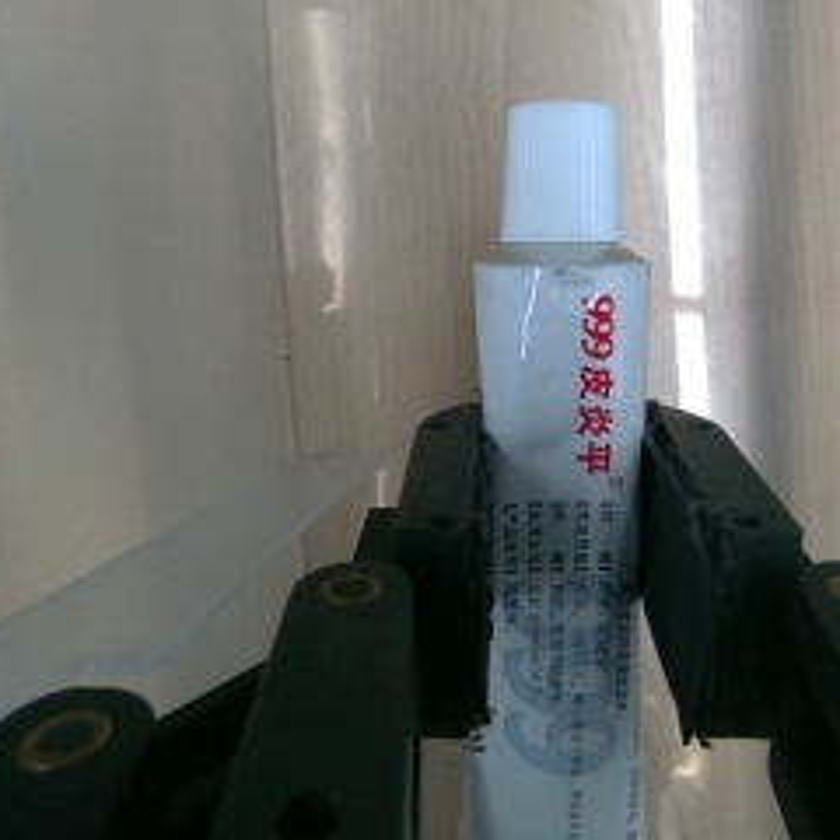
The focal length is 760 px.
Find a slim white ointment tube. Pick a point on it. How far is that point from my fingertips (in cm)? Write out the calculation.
Where the fingertips would meet: at (559, 463), depth ≈ 11.2 cm
Slim white ointment tube: at (558, 285), depth ≈ 8.5 cm
Forward = object depth − fingertip depth = 8.5 − 11.2 = -2.7 cm
Right of the fingertips ≈ -0.2 cm
Down from the fingertips ≈ -2.2 cm
Straight-line distance = √(forward² + right² + down²) = √((-2.7)² + (-0.2)² + (-2.2)²) = 3.5 cm
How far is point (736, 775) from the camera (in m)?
0.158
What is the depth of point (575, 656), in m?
0.093
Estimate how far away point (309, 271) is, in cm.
14.5
